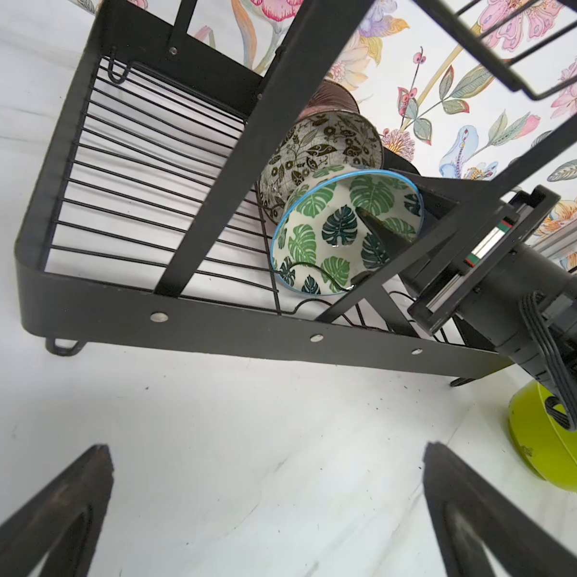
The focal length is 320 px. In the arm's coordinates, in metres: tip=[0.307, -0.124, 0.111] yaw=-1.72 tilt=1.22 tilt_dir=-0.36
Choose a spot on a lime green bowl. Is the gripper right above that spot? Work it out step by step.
Lime green bowl: at (545, 449)
Where the gripper would land: (163, 513)
Gap right in the image ≈ 0.353 m
Gap up in the image ≈ 0.062 m
Image right, in the arm's axes = (cos(yaw), sin(yaw)) = (cos(-1.72), sin(-1.72)) = (-0.149, -0.989)
Image up, in the arm's axes = (-sin(yaw), cos(yaw)) = (0.989, -0.149)
Move = gap right × image right + gap up × image up = 0.353 × (-0.149, -0.989) + 0.062 × (0.989, -0.149) = (0.009, -0.358) m
Target = tip + move = (0.307, -0.124) + (0.009, -0.358) = (0.316, -0.482) m
Distance to move = √(0.009² + (-0.358)²) = 0.358 m
Lined up (within 0.02 m)? 0.358 ≥ 0.02, so no
